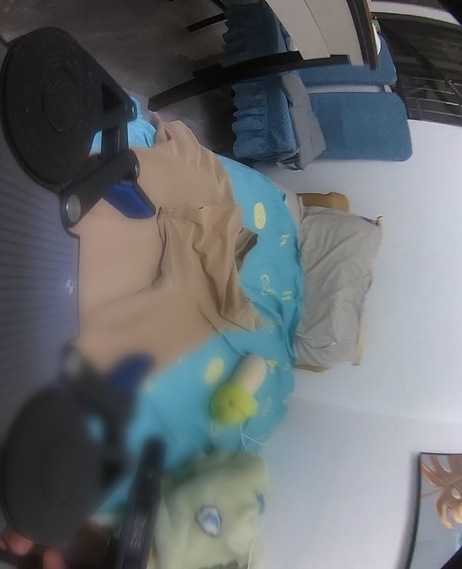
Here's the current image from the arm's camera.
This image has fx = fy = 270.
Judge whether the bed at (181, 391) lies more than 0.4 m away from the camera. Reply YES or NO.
YES
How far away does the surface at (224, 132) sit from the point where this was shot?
1.245 m
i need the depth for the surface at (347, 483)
0.811 m
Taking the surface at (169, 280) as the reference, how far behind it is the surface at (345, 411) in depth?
0.914 m
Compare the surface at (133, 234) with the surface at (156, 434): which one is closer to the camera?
the surface at (133, 234)
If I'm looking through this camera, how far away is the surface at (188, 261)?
0.433 m
